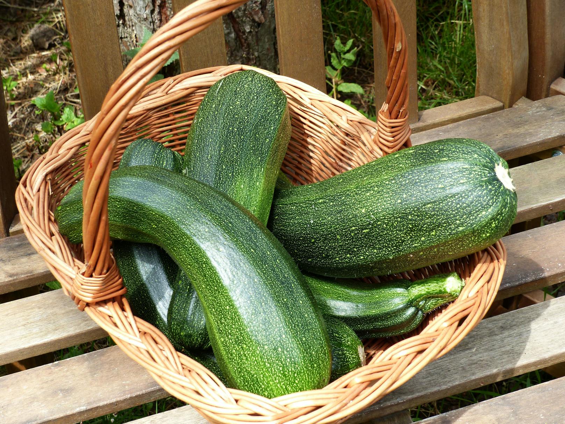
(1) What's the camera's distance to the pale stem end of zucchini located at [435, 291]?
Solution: 80.7 cm.
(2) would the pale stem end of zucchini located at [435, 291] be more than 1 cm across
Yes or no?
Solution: Yes.
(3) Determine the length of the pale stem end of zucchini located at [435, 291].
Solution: 5.4 cm.
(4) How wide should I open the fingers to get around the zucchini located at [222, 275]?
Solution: 8.3 cm.
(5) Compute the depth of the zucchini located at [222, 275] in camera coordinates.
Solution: 74.9 cm.
